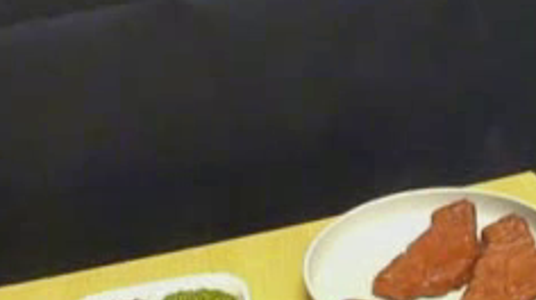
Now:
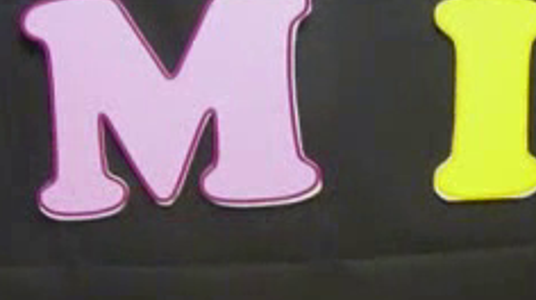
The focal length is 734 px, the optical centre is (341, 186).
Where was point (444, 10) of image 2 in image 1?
out of view
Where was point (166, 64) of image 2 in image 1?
out of view
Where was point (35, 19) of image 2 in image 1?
out of view
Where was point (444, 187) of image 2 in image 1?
out of view
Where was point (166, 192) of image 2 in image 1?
out of view
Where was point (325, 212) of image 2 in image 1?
out of view
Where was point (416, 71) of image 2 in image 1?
out of view
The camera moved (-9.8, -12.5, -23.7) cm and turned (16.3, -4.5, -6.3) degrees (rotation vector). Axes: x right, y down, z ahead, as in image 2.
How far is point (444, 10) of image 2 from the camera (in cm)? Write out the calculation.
In image 1: out of view, so can't triangulate
Estimated depth ~ 94.5 cm
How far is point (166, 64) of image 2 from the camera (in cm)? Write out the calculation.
In image 1: out of view, so can't triangulate
Estimated depth ~ 88.5 cm
